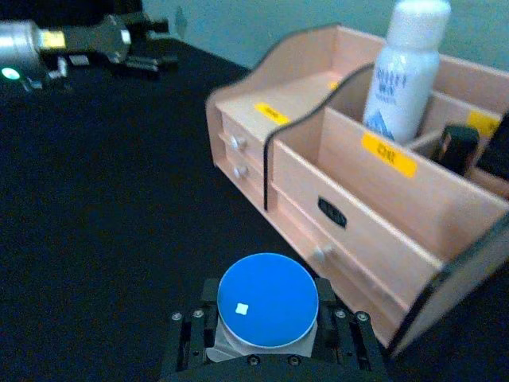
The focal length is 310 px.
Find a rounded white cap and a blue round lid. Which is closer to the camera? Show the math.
Rounded white cap: at (417, 25), depth ~ 20.1 cm
Blue round lid: at (267, 294), depth ~ 14.5 cm
Compare the depths: 14.5 < 20.1
Closer to the camera: blue round lid
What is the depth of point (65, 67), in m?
0.35
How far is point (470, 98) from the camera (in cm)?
27.8
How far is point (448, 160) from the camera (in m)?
0.22
